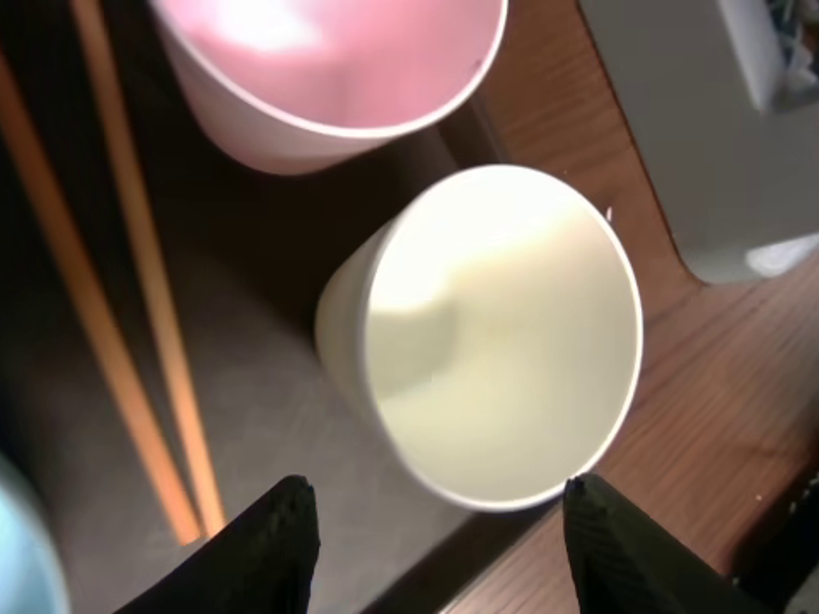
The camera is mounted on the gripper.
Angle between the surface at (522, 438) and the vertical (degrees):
7 deg
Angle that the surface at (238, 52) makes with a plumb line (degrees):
89 deg
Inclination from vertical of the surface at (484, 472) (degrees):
9 deg
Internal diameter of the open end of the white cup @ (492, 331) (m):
0.071m
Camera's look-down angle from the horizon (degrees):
68 deg
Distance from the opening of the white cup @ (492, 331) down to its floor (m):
0.081m
